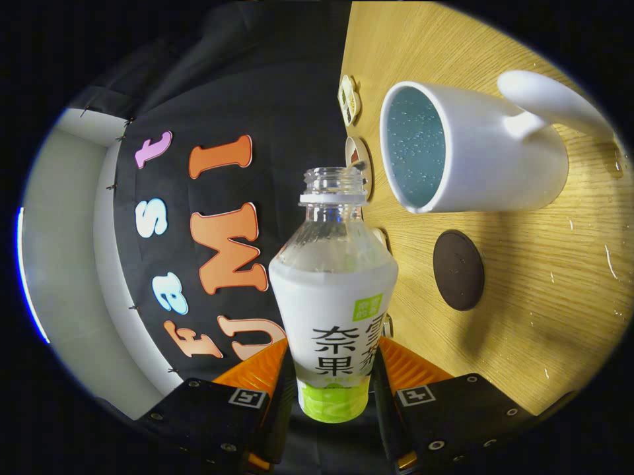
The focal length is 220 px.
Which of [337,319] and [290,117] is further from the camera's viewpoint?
[290,117]

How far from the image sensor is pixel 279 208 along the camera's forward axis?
2.267ft

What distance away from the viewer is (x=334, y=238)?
0.291ft

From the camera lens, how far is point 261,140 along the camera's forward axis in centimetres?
68.4

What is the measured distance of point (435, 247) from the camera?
217 mm

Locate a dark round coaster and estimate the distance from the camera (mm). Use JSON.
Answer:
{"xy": [457, 270], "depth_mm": 175}

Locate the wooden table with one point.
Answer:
(538, 309)

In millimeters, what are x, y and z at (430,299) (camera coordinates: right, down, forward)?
(149, 94, 247)

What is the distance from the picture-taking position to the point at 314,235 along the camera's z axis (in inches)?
3.58

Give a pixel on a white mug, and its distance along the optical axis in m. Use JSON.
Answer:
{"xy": [472, 148], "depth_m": 0.053}

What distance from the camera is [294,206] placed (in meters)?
0.687

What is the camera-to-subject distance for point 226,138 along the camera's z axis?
692 mm

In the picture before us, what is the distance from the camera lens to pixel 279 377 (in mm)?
87

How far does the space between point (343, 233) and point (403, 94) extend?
8.4 cm

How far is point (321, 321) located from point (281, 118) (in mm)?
816

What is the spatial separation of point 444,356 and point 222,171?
0.840m

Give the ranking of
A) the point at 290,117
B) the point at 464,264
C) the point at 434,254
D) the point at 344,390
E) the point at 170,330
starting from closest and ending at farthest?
the point at 344,390
the point at 464,264
the point at 434,254
the point at 290,117
the point at 170,330

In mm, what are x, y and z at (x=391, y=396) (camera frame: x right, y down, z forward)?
(30, 78, 63)

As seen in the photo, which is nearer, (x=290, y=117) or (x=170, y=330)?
(x=290, y=117)

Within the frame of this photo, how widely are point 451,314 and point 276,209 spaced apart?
608 millimetres
